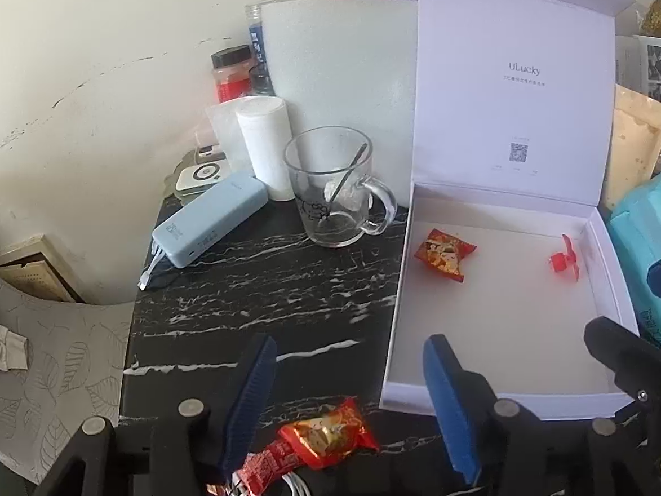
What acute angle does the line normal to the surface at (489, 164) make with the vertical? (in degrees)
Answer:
~68°.
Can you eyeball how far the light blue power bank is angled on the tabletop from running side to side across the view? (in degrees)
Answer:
~48°.
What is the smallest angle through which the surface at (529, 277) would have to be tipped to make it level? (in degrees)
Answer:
~1°.
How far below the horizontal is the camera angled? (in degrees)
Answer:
~47°.
